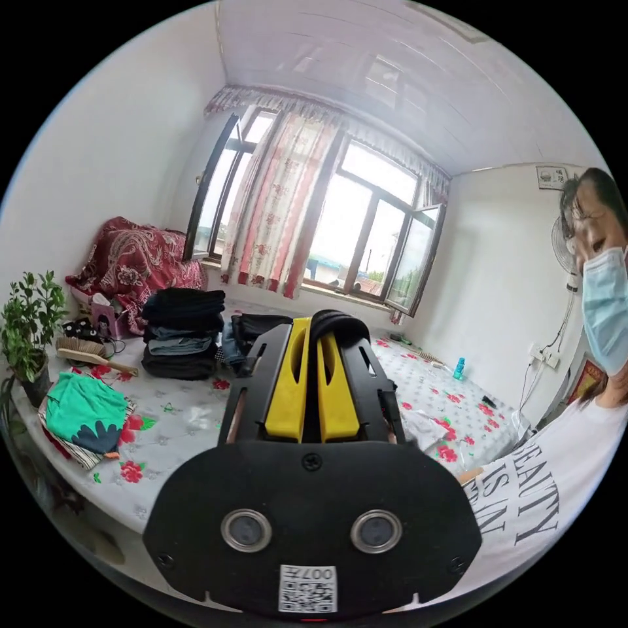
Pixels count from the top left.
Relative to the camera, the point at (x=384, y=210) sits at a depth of 2.11 meters.
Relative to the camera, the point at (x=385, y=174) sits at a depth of 1.91 meters.
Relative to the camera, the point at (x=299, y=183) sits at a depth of 1.62 meters.
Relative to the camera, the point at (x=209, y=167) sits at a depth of 1.07 meters.
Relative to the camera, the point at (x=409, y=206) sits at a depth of 2.08 meters.
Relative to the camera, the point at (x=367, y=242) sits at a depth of 2.22 meters.
